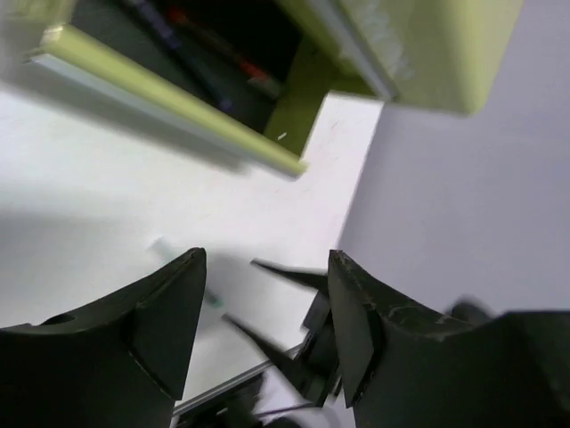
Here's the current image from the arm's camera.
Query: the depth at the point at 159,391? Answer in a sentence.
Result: The camera is separated from the point at 159,391 by 0.095m.
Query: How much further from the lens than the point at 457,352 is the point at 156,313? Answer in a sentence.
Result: Along the viewing axis, the point at 156,313 lies beyond the point at 457,352 by 0.046m.
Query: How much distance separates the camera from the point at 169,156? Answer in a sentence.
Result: Seen from the camera, the point at 169,156 lies at a depth of 0.305m.
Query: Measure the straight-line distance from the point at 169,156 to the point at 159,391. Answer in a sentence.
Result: distance from the point at 169,156 to the point at 159,391 is roughly 0.241m
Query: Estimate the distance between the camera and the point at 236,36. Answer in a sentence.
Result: The camera sees the point at 236,36 at a depth of 0.289m.
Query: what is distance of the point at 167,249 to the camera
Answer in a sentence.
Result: The z-distance from the camera to the point at 167,249 is 0.338m.
